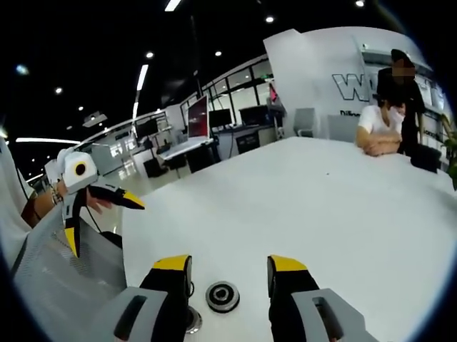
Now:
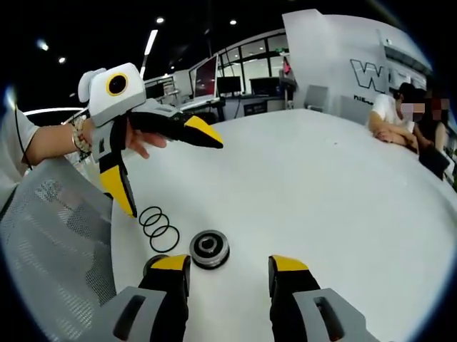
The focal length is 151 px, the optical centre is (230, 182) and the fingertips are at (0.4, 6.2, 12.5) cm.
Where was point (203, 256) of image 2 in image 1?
[218, 304]
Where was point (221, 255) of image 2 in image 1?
[233, 301]
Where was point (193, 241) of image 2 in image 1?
[208, 292]
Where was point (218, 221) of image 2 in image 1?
[223, 268]
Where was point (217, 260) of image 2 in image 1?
[229, 306]
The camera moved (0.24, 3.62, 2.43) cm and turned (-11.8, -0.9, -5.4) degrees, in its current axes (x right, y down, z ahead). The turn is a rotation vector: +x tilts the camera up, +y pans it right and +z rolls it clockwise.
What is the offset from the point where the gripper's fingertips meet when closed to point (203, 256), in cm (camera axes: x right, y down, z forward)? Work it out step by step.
In image 1: (218, 304)
Lens distortion: too large to triangulate
Depth: about 13.6 cm
Right of the camera: about -2.6 cm
Down from the camera: about 7.4 cm
From the fingertips = (right, down, depth) - fingertips = (-2.6, 7.4, 13.6) - (0.4, 6.2, 12.5) = (-3.0, 1.2, 1.1) cm
Between the fingers? maybe
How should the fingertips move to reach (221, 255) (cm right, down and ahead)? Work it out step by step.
In image 1: (233, 301)
Lens distortion: too large to triangulate
Depth: about 13.8 cm
Right of the camera: about -0.8 cm
Down from the camera: about 7.2 cm
From the fingertips = (right, down, depth) - fingertips = (-0.8, 7.2, 13.8) - (0.4, 6.2, 12.5) = (-1.2, 1.0, 1.3) cm
Between the fingers? maybe
